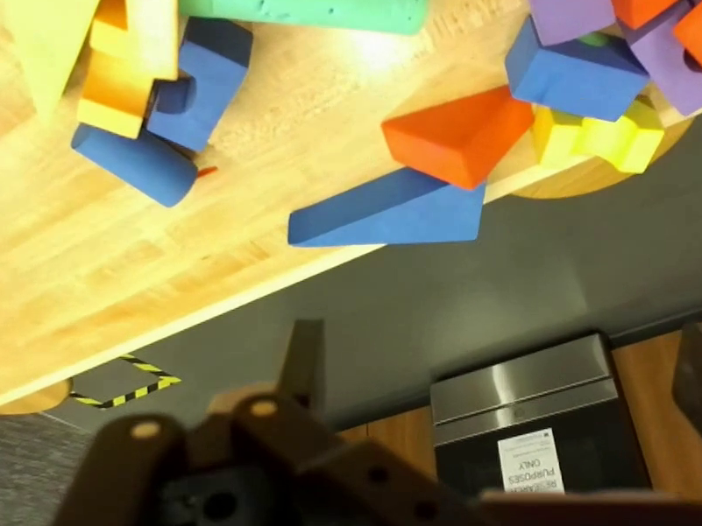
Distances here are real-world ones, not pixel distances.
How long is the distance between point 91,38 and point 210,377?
237.8 centimetres

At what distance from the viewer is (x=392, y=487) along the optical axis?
0.284 ft

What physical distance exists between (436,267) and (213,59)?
1.734m

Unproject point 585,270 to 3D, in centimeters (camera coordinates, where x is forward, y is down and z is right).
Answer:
(206.7, 2.6, 76.9)

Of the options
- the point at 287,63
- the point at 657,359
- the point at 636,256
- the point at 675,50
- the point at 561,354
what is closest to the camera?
the point at 675,50

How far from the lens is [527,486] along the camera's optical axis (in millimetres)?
2132

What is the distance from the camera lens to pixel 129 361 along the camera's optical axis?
2508mm

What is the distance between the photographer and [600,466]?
2.025m

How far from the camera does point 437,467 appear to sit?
2.386m

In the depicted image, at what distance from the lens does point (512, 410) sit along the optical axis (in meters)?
2.341

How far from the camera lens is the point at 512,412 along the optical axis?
2.336 m

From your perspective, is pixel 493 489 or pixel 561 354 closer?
pixel 493 489

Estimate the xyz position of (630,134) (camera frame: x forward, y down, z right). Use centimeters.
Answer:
(41.2, -8.4, 18.2)

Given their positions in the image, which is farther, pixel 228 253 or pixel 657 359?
pixel 657 359

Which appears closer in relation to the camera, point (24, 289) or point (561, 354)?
point (24, 289)

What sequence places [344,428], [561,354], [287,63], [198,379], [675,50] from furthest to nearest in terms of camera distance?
[344,428] > [198,379] > [561,354] > [287,63] > [675,50]

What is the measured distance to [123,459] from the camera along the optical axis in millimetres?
100

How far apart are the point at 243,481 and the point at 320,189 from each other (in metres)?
0.399

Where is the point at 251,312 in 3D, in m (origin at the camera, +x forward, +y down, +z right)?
(2.252, 0.174, -0.342)

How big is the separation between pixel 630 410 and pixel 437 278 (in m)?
0.796

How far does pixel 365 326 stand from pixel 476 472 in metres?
0.657

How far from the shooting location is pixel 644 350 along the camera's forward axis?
7.261 ft

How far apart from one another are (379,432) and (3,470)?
1.999 metres
